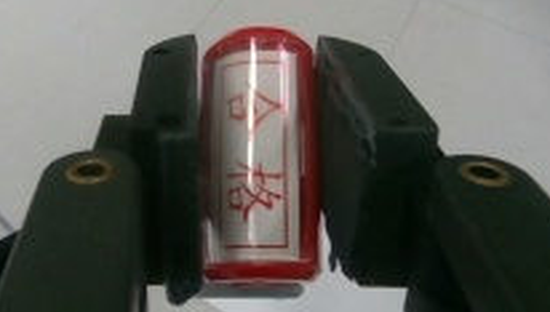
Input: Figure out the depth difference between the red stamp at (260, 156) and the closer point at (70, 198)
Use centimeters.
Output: Seen from the camera, the red stamp at (260, 156) lies further off than the point at (70, 198) by about 3.2 centimetres.
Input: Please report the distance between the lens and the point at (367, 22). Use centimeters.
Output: The depth of the point at (367, 22) is 30.6 centimetres.
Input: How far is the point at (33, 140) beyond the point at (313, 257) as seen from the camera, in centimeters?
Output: Taking the point at (313, 257) as the reference, the point at (33, 140) is farther away by 14.7 centimetres.
